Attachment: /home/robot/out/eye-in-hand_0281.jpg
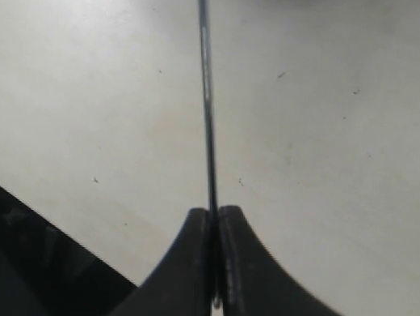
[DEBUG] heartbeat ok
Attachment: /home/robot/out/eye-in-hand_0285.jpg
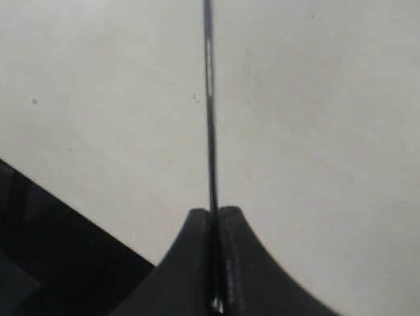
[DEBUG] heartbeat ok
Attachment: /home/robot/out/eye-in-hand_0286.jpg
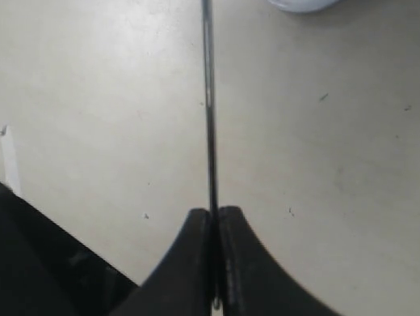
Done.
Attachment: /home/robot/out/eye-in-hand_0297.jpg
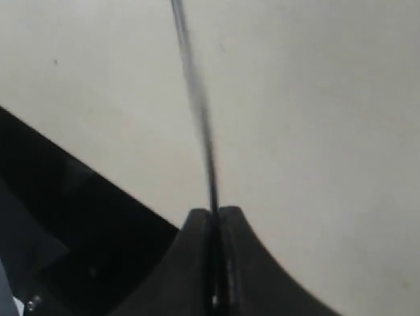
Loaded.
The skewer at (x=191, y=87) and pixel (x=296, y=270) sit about 10 cm from each other.
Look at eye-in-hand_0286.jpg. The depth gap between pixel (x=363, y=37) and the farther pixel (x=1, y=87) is 18 cm.
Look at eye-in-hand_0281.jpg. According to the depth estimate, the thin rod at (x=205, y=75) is 23 cm from the camera.
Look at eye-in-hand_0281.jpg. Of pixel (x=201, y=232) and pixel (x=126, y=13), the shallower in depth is pixel (x=201, y=232).
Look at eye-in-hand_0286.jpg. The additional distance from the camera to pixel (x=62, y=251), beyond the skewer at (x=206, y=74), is 13 cm.
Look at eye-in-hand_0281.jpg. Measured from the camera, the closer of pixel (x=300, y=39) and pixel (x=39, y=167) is pixel (x=300, y=39).
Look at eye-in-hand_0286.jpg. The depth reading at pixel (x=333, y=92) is 20 cm.
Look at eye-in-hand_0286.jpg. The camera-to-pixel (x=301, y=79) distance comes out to 21 cm.
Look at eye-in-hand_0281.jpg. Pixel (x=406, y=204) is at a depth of 19 cm.
